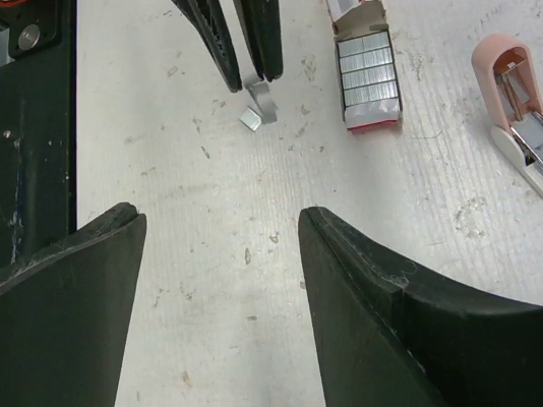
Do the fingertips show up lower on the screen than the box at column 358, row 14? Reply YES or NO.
YES
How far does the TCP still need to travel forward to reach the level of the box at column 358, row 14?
~19.6 centimeters
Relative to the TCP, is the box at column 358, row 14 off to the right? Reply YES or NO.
YES
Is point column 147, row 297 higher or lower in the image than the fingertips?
lower
